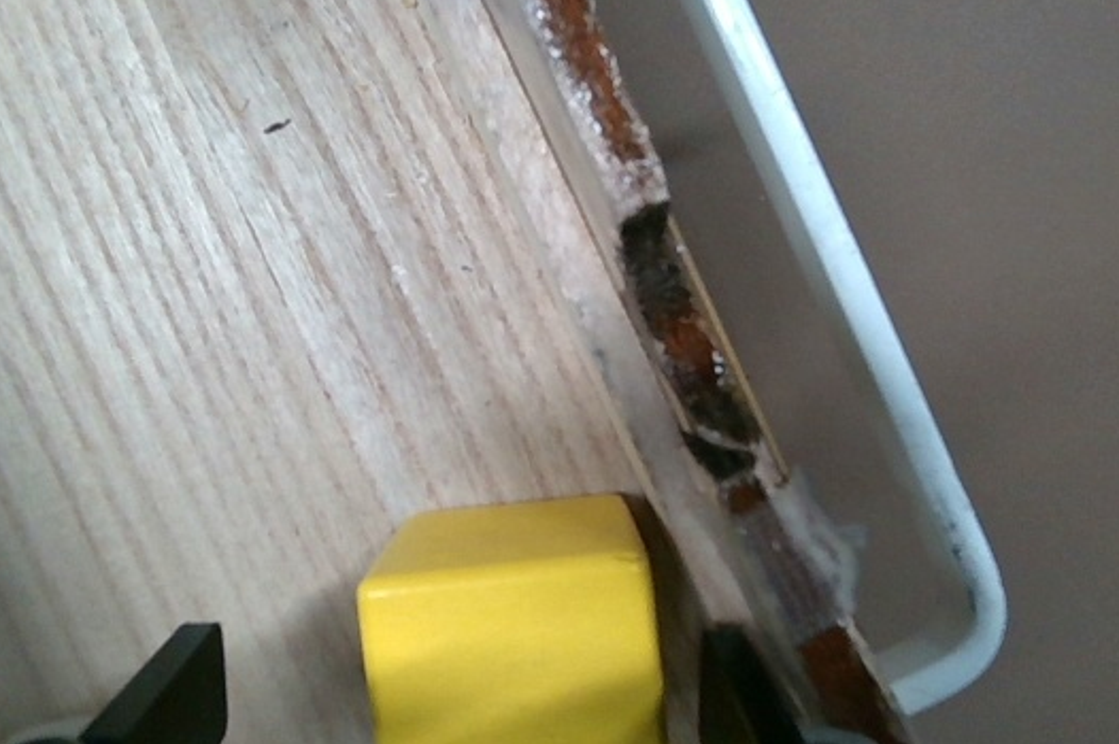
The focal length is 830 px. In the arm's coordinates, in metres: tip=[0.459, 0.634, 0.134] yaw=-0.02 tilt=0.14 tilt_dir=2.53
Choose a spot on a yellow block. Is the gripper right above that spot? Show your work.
Yellow block: pixel (507, 619)
Going straight down, the gripper lands at: (470, 651)
Offset right in the image ≈ 0.011 m
Offset up in the image ≈ 0.017 m
Image right, in the arm's axes = (cos(yaw), sin(yaw)) = (cos(-0.02), sin(-0.02)) = (1.000, -0.020)
Image up, in the arm's axes = (-sin(yaw), cos(yaw)) = (0.020, 1.000)
Move = offset right × image right + offset up × image up = 0.011 × (1.000, -0.020) + 0.017 × (0.020, 1.000) = (0.011, 0.017) m
Target = tip + move = (0.459, 0.634) + (0.011, 0.017) = (0.470, 0.651) m
Length of the move = √(0.011² + 0.017²) = 0.02025 m
Lined up (within 0.02 m)? 0.02025 ≥ 0.02, so no
